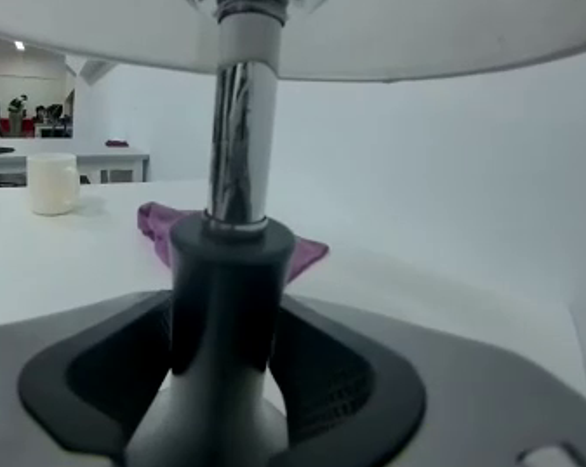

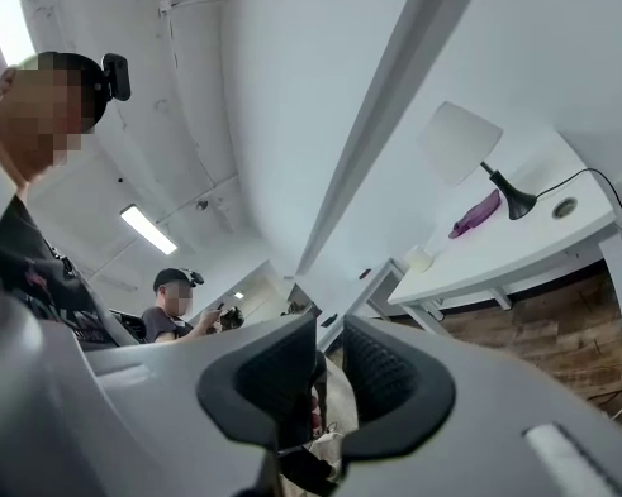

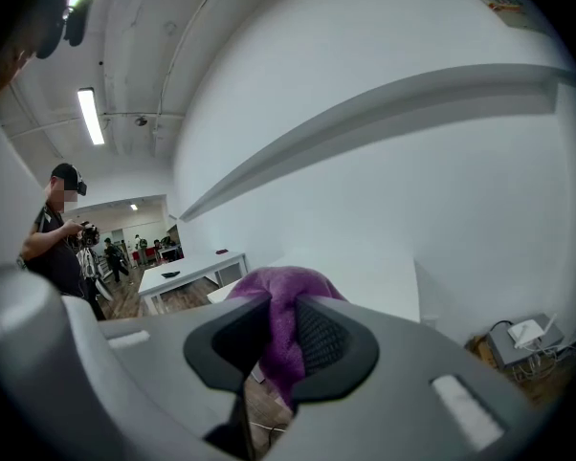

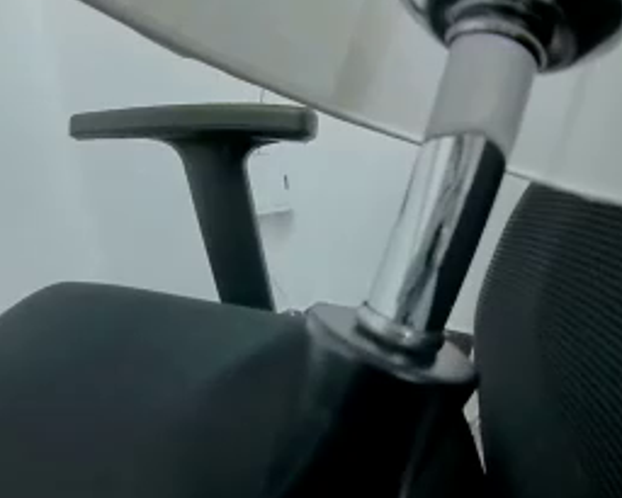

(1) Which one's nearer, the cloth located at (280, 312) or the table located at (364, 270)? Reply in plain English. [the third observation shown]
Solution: Of the two, the cloth located at (280, 312) and the table located at (364, 270), the one nearest the camera is the cloth.
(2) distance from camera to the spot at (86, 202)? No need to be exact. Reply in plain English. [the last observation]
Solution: The spot at (86, 202) is at a depth of 840 mm.
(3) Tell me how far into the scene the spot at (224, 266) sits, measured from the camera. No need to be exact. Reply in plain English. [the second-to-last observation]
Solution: The estimated depth of the spot at (224, 266) from the camera is 1270 mm.
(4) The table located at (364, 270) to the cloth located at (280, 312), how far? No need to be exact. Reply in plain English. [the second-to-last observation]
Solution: Measured in 3D, the distance from the table located at (364, 270) to the cloth located at (280, 312) is 603 mm.
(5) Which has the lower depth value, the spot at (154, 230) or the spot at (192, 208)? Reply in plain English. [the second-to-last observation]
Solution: Of the spot at (192, 208) and the spot at (154, 230), the one nearer the lens is the spot at (192, 208).
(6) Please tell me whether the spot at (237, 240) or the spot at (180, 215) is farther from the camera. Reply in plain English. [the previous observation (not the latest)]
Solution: When the spot at (237, 240) and the spot at (180, 215) are compared by camera distance, the farther is the spot at (180, 215).
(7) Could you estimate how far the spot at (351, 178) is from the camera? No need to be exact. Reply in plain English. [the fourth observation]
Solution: Looking through the camera, the spot at (351, 178) is about 1126 mm away.
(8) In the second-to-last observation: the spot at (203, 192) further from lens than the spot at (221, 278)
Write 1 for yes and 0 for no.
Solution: 0
